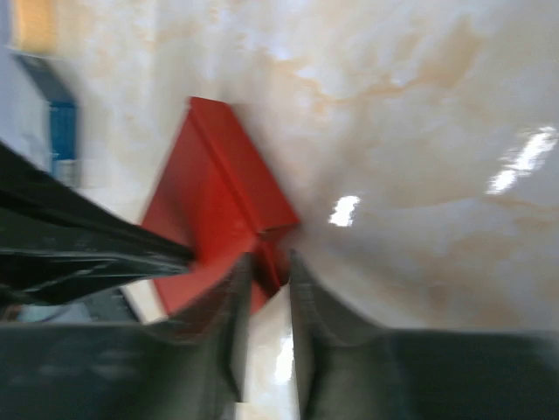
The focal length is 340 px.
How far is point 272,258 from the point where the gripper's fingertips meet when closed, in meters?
0.005

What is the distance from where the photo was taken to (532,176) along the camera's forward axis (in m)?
0.09

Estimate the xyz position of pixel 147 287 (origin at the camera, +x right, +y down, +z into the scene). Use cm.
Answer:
(-12.3, 6.9, 31.7)

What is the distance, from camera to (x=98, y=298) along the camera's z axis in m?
0.43

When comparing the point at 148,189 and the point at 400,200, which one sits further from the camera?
the point at 148,189

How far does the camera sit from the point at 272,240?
155 millimetres

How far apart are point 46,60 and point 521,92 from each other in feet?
1.88

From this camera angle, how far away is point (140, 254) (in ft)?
0.56

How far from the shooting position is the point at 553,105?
3.49 inches

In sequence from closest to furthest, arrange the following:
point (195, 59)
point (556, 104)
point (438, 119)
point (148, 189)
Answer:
point (556, 104) < point (438, 119) < point (195, 59) < point (148, 189)

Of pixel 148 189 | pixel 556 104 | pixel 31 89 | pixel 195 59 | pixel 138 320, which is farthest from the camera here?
pixel 31 89

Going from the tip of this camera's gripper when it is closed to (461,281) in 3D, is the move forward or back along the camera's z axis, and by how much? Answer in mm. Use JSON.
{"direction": "back", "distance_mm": 37}

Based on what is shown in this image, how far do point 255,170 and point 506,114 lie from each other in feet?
0.34

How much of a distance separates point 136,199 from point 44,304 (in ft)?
0.45

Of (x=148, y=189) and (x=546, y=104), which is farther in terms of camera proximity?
(x=148, y=189)

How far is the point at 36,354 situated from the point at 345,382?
1.36 inches

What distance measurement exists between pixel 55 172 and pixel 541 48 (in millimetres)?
463

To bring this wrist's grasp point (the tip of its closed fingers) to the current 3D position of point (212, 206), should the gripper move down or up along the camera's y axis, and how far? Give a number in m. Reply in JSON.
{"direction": "up", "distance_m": 0.023}

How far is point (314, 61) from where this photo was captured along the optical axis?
0.14m

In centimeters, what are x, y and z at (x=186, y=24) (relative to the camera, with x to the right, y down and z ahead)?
(-5.7, -11.5, 20.8)

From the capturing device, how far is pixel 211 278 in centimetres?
17.9

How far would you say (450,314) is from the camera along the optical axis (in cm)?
11.6

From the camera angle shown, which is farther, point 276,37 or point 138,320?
point 138,320

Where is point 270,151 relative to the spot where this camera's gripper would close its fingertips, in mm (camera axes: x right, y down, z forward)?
(-1, -50, 21)

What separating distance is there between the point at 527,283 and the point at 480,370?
86 mm

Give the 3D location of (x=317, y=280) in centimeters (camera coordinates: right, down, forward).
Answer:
(1.2, 2.2, 11.0)

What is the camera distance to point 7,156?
0.14 metres
